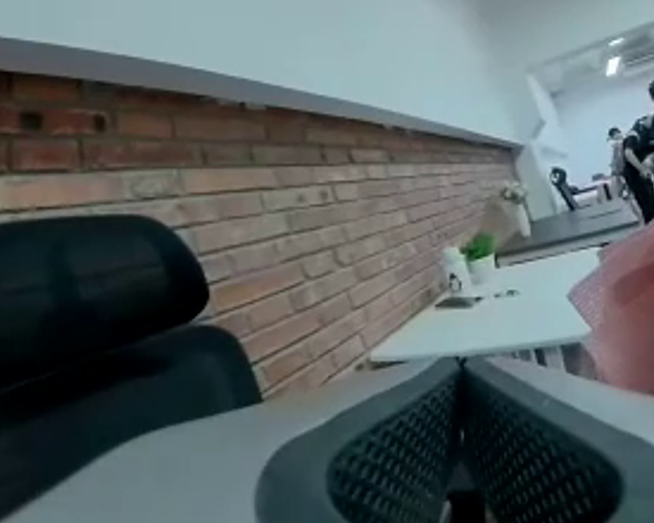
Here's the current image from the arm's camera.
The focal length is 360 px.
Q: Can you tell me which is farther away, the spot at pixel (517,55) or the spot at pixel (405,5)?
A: The spot at pixel (517,55).
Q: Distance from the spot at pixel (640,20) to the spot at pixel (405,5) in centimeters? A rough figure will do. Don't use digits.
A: Two hundred seventy-eight centimetres.
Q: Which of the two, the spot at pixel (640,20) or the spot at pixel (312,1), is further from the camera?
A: The spot at pixel (640,20).
